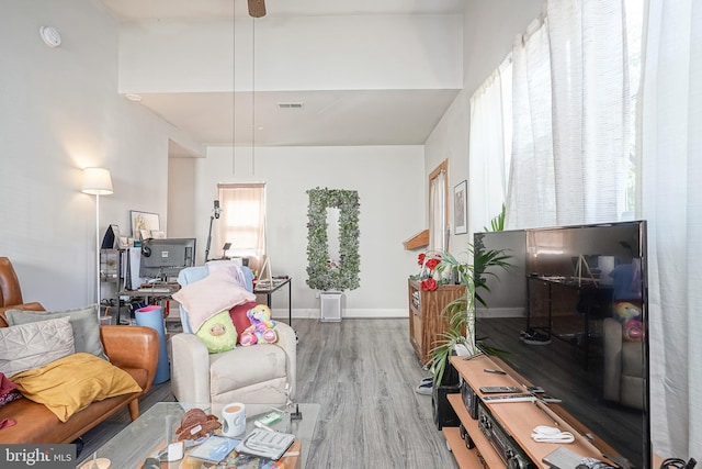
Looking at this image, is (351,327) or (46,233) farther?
(351,327)

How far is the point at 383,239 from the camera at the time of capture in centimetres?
588

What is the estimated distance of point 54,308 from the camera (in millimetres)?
2996

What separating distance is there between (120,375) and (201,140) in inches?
171

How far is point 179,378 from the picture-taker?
232 cm

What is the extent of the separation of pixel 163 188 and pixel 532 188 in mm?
4448

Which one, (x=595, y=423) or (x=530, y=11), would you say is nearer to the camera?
(x=595, y=423)

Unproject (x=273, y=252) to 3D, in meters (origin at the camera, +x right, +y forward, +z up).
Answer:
(-1.29, 5.88, -0.29)

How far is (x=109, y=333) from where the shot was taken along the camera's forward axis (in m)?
2.35

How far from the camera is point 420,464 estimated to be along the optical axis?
1.96 m

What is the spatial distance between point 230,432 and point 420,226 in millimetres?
4723

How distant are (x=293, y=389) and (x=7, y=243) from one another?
2.37 metres

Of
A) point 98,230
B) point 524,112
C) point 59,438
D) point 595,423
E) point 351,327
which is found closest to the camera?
point 595,423

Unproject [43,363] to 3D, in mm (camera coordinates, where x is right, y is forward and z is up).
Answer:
(-1692, 1938, -706)

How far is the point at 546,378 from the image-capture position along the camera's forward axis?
1.43 m

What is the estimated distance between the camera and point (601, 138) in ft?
4.69

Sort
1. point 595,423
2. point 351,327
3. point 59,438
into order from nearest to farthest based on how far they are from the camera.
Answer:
point 595,423 → point 59,438 → point 351,327

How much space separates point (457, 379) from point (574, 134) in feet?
5.25

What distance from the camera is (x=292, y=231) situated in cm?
587

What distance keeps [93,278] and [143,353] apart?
1.62 m

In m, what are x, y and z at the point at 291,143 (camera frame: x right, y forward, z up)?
(-0.97, 5.70, 1.47)

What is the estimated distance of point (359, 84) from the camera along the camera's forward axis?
12.1ft

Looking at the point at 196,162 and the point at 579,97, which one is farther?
the point at 196,162
